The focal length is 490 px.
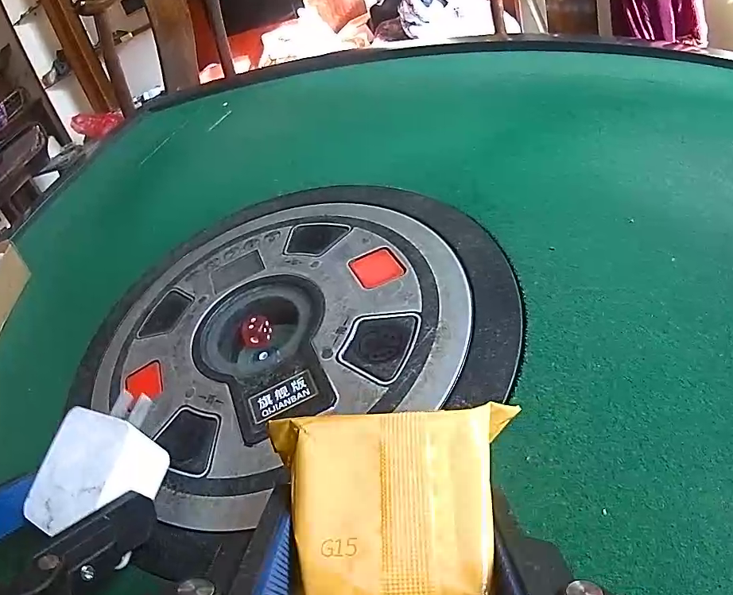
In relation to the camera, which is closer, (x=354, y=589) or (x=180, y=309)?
(x=354, y=589)

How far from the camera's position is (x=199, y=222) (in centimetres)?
31.6

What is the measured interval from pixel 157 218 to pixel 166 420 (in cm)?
20.3

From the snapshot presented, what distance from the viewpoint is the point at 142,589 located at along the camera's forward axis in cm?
14.0

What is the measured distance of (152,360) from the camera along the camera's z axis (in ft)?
0.737

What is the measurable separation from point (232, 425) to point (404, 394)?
0.226 feet

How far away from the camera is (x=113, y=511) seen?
126 mm

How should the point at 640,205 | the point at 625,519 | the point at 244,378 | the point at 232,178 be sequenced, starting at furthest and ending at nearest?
the point at 232,178 → the point at 640,205 → the point at 244,378 → the point at 625,519

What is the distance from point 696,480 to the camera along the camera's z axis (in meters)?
0.121

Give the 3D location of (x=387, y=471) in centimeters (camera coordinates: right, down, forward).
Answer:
(0.4, 3.7, 10.0)

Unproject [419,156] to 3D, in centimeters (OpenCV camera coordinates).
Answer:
(3.3, -9.1, 30.4)

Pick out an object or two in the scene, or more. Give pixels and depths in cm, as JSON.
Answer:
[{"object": "yellow snack packet", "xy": [393, 554], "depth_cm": 8.8}, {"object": "green worktop", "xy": [671, 380], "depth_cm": 15.0}]

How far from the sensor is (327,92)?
447 mm

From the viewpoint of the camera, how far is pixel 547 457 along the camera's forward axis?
5.64 inches

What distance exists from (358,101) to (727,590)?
1.378ft

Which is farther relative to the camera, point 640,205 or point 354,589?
point 640,205

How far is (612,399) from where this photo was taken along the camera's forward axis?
0.152 meters

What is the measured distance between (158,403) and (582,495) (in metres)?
0.177
